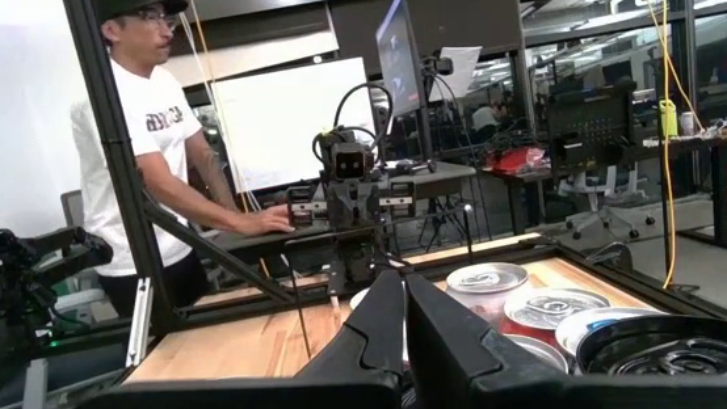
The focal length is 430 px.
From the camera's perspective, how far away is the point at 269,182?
135.30 inches

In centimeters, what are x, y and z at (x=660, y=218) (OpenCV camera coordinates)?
(244.0, 11.4, 341.0)

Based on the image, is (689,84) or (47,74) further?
(689,84)

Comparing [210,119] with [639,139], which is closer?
[639,139]

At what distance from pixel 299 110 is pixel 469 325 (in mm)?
3475

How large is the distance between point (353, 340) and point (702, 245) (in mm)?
3703

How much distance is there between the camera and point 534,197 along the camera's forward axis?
11.766 feet

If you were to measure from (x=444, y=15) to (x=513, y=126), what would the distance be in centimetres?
110.8

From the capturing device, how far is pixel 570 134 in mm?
2275

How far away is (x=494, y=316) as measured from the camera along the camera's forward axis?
0.813 feet

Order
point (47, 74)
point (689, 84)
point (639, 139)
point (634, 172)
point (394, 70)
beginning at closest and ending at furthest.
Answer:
point (394, 70)
point (639, 139)
point (47, 74)
point (634, 172)
point (689, 84)

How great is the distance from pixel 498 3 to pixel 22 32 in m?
3.512

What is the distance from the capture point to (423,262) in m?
0.855

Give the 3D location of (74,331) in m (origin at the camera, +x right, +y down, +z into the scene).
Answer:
(-0.554, 0.243, 0.812)

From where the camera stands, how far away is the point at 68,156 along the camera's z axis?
313.1 cm

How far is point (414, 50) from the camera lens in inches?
47.72

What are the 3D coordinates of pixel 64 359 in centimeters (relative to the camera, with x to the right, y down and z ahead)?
(-57.6, 30.0, 81.6)

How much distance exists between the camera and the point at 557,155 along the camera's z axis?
2.289m

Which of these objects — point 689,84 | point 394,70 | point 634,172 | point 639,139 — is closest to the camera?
point 394,70

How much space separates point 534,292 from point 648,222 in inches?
150.67

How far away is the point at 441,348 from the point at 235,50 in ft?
12.727

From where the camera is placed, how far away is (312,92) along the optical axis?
11.231 ft

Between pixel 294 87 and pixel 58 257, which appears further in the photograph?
pixel 294 87
